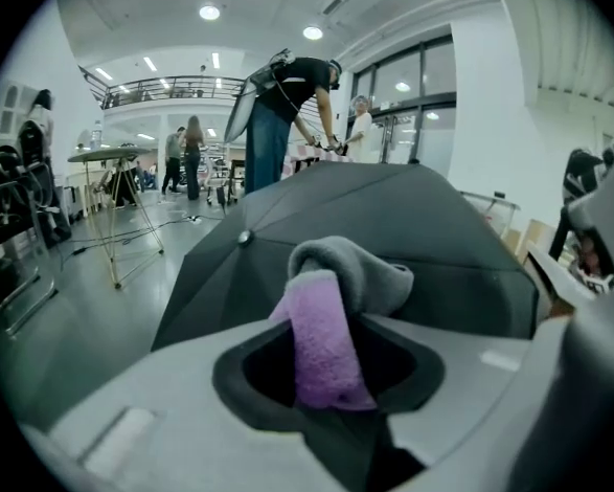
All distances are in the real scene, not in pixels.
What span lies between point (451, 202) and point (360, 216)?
0.165m

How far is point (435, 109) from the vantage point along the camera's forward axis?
6.333 ft

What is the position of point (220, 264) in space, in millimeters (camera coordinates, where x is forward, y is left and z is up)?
(221, 129, -28)

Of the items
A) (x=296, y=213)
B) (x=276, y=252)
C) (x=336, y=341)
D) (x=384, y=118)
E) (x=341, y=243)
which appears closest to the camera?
(x=336, y=341)

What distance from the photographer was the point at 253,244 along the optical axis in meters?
0.195

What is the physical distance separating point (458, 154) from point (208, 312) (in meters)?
3.430

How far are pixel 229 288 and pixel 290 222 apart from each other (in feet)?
0.375

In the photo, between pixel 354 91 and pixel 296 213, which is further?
pixel 354 91

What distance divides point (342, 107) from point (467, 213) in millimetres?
5583

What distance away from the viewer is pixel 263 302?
157 millimetres

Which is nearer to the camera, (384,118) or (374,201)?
(374,201)

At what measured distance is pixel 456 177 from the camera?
6.016 ft

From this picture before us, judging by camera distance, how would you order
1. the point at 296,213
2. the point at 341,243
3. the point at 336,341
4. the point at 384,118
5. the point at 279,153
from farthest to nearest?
1. the point at 384,118
2. the point at 279,153
3. the point at 296,213
4. the point at 341,243
5. the point at 336,341

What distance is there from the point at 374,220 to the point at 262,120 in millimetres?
1050

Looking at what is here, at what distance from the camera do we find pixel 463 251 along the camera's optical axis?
0.135 m

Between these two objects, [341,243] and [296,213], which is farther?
[296,213]

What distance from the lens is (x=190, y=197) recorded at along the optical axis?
103.19 inches

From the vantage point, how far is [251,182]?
100.7 centimetres

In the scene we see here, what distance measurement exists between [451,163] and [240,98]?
3.137m

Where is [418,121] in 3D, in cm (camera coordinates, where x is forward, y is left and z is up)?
(231.5, -235.1, 265.0)

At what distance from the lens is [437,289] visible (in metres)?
0.123

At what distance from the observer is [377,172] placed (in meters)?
0.270

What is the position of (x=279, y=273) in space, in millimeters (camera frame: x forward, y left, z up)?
(166, 29, -30)
